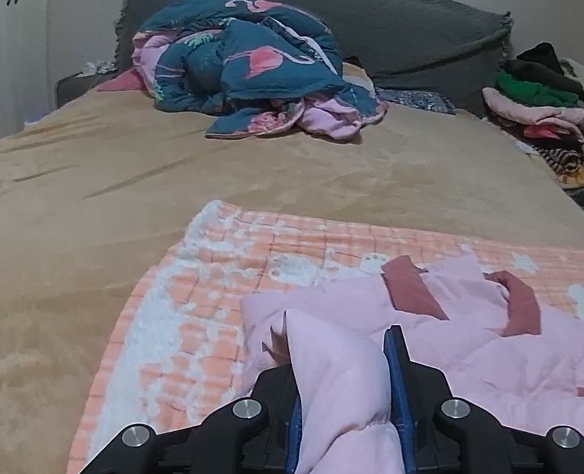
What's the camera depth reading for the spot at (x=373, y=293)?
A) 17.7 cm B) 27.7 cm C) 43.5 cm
C) 43.5 cm
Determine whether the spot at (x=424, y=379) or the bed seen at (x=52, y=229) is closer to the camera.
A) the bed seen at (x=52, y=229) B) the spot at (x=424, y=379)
B) the spot at (x=424, y=379)
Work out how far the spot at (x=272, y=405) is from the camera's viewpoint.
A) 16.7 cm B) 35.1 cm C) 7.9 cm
C) 7.9 cm
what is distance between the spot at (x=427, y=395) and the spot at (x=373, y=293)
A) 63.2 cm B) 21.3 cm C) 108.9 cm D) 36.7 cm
D) 36.7 cm
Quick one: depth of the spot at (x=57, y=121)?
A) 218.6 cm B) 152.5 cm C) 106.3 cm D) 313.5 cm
C) 106.3 cm
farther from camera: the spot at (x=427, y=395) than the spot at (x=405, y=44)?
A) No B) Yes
A) No
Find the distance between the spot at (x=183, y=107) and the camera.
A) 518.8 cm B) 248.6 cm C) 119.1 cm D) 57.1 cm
C) 119.1 cm
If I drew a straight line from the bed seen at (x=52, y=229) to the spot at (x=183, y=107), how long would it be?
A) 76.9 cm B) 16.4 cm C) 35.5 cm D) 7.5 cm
A) 76.9 cm
